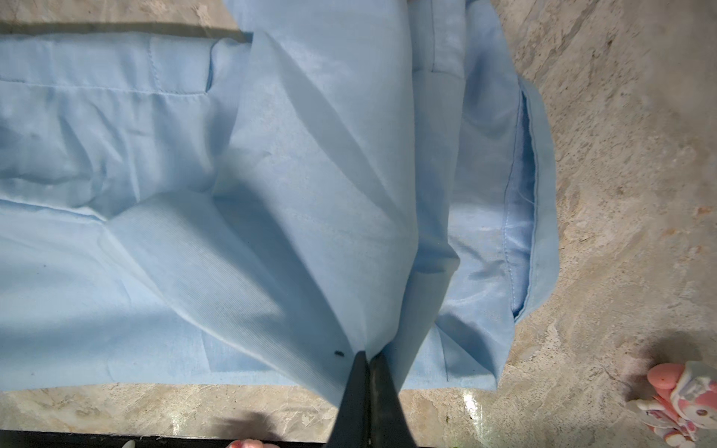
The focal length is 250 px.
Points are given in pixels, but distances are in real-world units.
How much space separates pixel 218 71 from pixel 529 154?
202 mm

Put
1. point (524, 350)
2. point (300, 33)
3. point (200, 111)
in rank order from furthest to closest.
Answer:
point (524, 350)
point (200, 111)
point (300, 33)

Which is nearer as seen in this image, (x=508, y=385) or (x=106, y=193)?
(x=106, y=193)

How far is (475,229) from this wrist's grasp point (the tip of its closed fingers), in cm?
11.5

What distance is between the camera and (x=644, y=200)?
186mm

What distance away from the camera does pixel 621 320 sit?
0.203 m

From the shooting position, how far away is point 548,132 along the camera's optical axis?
159 mm

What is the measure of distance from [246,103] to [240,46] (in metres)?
0.042

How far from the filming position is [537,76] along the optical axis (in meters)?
0.173

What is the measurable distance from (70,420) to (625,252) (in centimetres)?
49.3

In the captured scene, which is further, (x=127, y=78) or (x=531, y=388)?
(x=531, y=388)

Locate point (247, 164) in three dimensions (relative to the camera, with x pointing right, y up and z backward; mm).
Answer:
(-67, 29, -140)

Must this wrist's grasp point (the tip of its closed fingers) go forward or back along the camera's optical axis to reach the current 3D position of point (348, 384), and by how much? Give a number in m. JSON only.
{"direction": "back", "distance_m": 0.019}

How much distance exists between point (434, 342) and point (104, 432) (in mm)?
312

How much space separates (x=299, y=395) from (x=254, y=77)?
233mm

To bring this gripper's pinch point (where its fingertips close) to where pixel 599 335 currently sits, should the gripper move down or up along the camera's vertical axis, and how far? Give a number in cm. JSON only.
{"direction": "down", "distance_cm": 3.8}

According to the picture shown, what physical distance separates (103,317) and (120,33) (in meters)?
0.191

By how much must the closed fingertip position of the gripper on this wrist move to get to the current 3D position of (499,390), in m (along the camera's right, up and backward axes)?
(0.113, -0.086, -0.122)

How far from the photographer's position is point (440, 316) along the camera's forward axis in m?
0.182

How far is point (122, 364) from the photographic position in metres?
0.191

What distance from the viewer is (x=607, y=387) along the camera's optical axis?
214 mm

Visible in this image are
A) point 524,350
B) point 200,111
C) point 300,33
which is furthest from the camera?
point 524,350

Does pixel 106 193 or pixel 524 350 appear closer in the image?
pixel 106 193

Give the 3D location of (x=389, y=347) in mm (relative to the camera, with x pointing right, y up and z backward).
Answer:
(8, -45, -95)

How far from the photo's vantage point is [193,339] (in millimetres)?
192

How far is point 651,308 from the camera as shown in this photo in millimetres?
201

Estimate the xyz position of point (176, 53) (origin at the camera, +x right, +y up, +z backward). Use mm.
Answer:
(-120, 98, -157)
